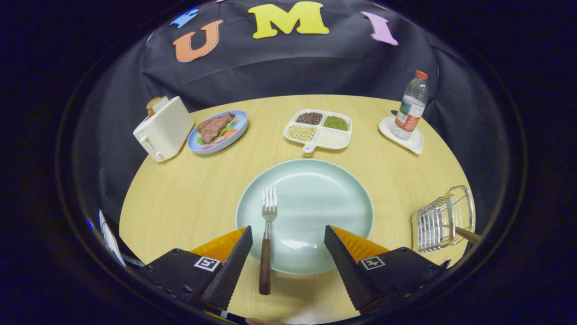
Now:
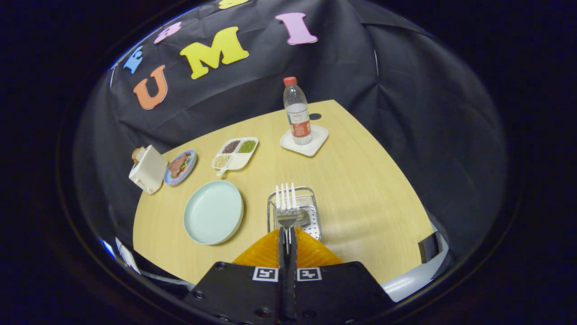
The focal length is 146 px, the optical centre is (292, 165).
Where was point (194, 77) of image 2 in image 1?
[257, 37]
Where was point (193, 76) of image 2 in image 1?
[255, 35]
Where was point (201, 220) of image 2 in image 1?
[273, 225]
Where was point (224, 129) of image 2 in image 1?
[284, 98]
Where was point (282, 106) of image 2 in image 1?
[348, 93]
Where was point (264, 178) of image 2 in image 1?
[376, 169]
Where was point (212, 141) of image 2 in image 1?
[269, 107]
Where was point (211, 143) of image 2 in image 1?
[267, 109]
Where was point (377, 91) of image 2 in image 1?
[433, 107]
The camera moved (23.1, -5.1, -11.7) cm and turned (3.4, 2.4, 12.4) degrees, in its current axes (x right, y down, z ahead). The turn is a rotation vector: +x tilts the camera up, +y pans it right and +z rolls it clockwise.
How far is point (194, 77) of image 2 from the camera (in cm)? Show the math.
Same point in image 1: (257, 37)
Lens distortion: too large to triangulate
Depth by eye ≈ 51.7 cm
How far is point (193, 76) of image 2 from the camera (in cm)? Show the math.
Same point in image 1: (255, 35)
Lens distortion: too large to triangulate
Depth by eye ≈ 50.7 cm
